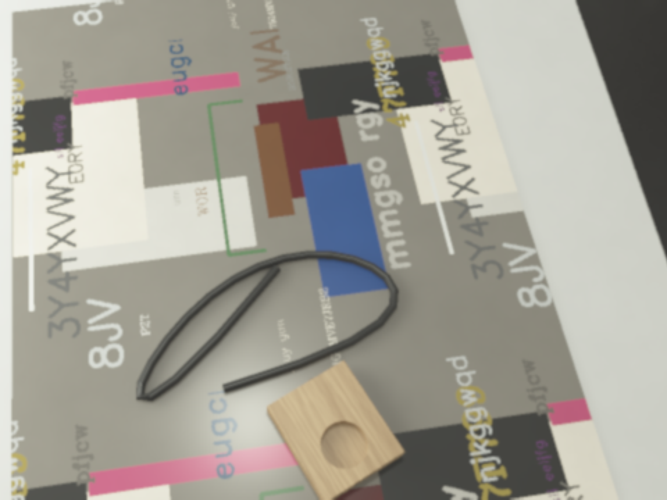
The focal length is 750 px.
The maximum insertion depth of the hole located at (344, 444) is 8 mm.
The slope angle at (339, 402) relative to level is 0 degrees.
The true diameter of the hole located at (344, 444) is 31 mm.
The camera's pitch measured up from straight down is 26 degrees.
